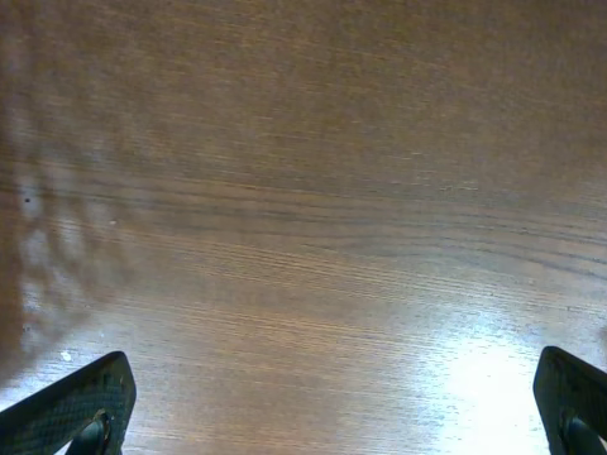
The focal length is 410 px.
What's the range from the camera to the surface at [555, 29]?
0.214m
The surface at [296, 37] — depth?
0.224m
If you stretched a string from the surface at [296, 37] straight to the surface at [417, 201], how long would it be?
0.117m
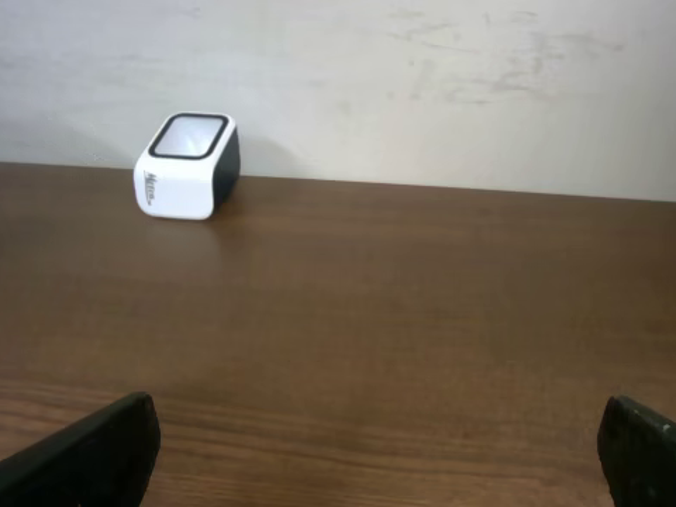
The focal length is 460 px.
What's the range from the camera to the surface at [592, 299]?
0.393m
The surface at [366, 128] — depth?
0.585m
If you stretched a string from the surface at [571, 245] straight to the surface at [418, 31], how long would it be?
0.297m
